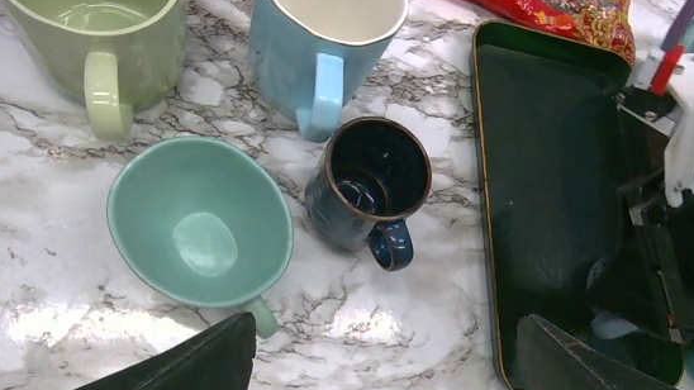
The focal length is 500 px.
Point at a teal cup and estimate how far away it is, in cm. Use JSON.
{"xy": [198, 219], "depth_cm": 31.1}
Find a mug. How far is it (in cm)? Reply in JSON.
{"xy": [328, 14], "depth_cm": 27.0}
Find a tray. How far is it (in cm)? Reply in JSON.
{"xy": [552, 169], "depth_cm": 43.2}
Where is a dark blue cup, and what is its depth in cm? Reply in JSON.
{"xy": [370, 181], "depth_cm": 34.4}
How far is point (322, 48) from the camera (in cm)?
25.7
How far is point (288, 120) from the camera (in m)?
0.353
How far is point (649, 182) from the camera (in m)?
0.273
